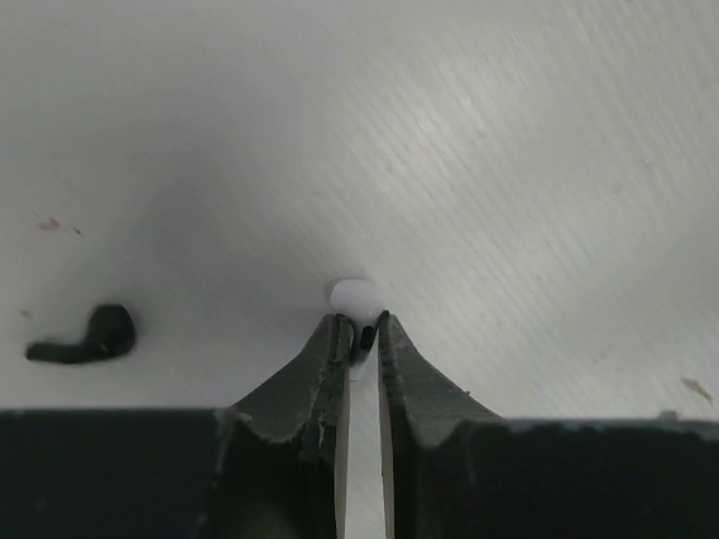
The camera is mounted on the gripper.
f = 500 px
Input: Give the depth of the white earbud @ [354, 294] relative to the camera. A rough figure will do. Answer in a sentence.
Output: The depth at the white earbud @ [354, 294] is 149 millimeters.
Input: How much larger is the depth of the spot at pixel [626, 390] than that of the spot at pixel [439, 391]? A rough figure will do. Answer in a sentence.
Output: Subtracting the depth of the spot at pixel [439, 391] from that of the spot at pixel [626, 390] gives 83 millimeters.
Input: Give the depth of the spot at pixel [148, 92] relative to the camera. A rough figure will do. Answer in a sentence.
Output: In camera coordinates, the spot at pixel [148, 92] has a depth of 131 millimeters.
Input: Depth to the spot at pixel [651, 287], please. A rough figure will do. Answer in a sentence.
Output: In camera coordinates, the spot at pixel [651, 287] has a depth of 160 millimeters.
Input: Give the depth of the spot at pixel [120, 389] relative to the camera. A rough figure will do. Answer in a sentence.
Output: Judging by eye, the spot at pixel [120, 389] is 151 millimeters from the camera.
